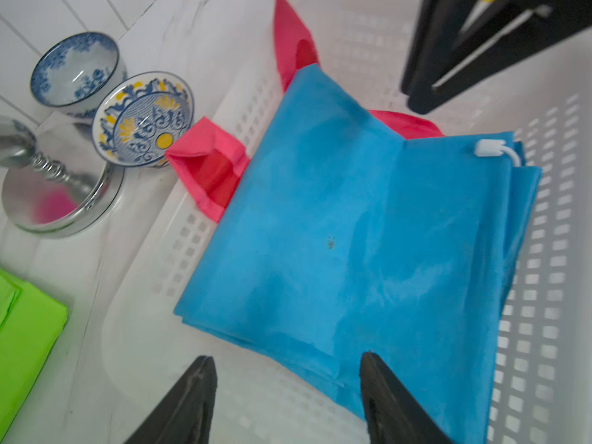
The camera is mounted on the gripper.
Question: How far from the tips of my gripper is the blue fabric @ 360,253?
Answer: 0.137 m

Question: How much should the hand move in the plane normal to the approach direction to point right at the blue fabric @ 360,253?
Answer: right by 0.071 m / down by 0.029 m

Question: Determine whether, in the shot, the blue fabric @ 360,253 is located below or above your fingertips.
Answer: above

